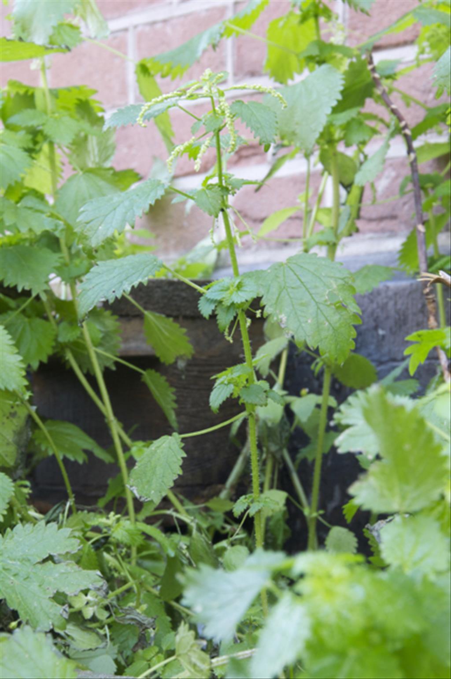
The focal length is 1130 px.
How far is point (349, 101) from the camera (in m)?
1.02
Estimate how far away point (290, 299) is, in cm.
74.3
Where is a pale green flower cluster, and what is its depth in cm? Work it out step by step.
Pixel: (260, 90)
Edges: (226, 87), (285, 100)
Apparent span = √((285 − 226)² + (100 − 87)²) = 60 px
Physical span ≈ 3.9 cm
Distance = focal length × physical span ÷ apparent span = 1130 × 3.9 ÷ 60 = 73.5 cm
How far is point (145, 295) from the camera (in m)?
1.08
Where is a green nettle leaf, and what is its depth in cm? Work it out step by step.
Pixel: (312, 303)
Edges: (276, 263), (353, 348)
Apparent span = √((353 − 276)² + (348 − 263)²) = 115 px
Physical span ≈ 7.5 cm
Distance = focal length × physical span ÷ apparent span = 1130 × 7.5 ÷ 115 = 73.7 cm
